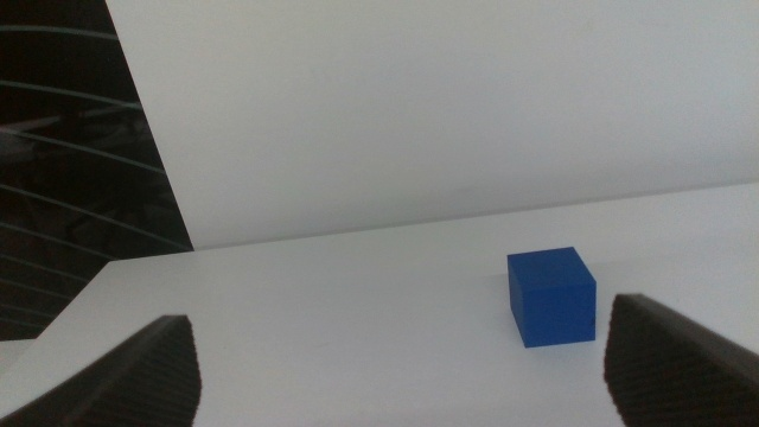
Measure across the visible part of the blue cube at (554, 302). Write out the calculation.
True size ≈ 6.8 cm
Edges: (548, 250), (559, 345)
Size in pixels = √((559 − 548)² + (345 − 250)²) = 96 px
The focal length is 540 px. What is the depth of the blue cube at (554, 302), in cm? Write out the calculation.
Distance from the camera = focal length × true size / size in pixels = 540 × 6.8 / 96 = 38.2 cm
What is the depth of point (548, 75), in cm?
57.1
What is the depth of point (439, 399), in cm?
36.0
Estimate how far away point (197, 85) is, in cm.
57.9
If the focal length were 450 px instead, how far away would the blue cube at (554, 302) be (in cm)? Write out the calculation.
Distance from the camera = focal length × true size / size in pixels = 450 × 6.8 / 96 = 31.9 cm
